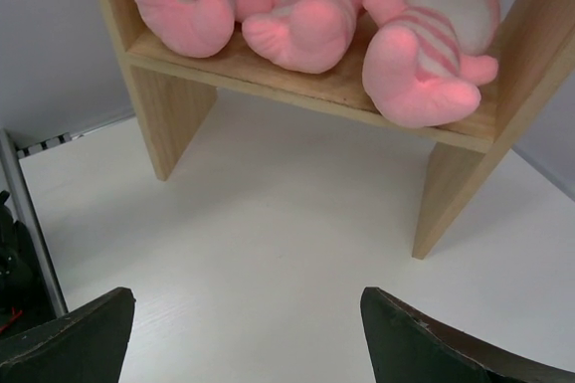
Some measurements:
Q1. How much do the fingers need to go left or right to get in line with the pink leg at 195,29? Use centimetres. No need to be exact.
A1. left: 5 cm

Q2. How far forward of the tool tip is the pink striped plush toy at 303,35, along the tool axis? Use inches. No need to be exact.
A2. 10 in

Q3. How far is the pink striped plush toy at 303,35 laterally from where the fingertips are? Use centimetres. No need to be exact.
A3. right: 4 cm

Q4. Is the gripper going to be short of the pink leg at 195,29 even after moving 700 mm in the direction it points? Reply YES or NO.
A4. NO

